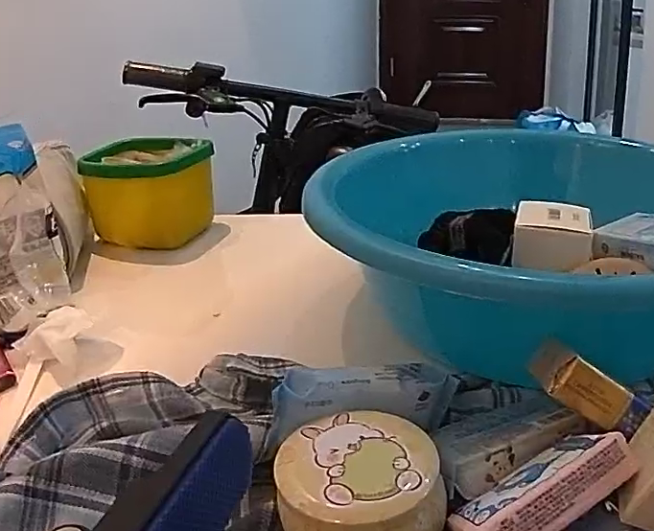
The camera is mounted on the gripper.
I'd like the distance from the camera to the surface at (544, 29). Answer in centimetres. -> approx. 368.5 centimetres
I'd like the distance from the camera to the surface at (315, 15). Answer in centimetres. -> approx. 243.5 centimetres
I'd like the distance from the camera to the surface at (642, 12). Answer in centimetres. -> approx. 185.2 centimetres
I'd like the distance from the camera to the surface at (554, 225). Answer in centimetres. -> approx. 40.1 centimetres
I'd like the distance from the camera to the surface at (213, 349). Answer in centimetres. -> approx. 40.8 centimetres
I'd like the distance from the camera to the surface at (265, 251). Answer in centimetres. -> approx. 55.0 centimetres
